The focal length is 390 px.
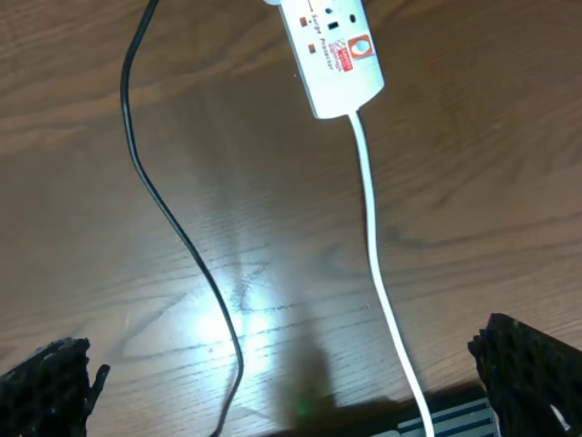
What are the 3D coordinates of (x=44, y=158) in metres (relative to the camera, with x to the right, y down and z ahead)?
(-0.230, -0.056, 0.352)

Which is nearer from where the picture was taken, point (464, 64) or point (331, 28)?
point (331, 28)

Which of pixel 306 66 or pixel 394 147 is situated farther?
pixel 394 147

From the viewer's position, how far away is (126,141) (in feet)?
1.16

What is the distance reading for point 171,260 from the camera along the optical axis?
384 millimetres

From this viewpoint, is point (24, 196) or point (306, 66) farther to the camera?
point (24, 196)

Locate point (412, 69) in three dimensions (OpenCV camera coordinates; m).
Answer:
(0.111, -0.136, 0.364)

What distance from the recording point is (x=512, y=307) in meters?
0.43

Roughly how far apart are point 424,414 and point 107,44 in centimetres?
48.8

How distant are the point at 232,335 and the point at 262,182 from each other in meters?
0.16

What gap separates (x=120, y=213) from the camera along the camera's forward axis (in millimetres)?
369

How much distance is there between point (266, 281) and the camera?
1.303 feet

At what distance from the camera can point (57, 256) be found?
1.225ft

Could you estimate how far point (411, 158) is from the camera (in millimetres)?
382

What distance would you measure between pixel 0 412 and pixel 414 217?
37.3 centimetres

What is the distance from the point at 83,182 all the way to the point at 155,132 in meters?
0.09

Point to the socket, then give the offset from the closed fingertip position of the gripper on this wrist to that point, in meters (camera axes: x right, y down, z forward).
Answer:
[334, 49], offset (0.041, -0.176, 0.235)

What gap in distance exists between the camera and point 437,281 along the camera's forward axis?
0.41m

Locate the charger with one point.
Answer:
(182, 231)
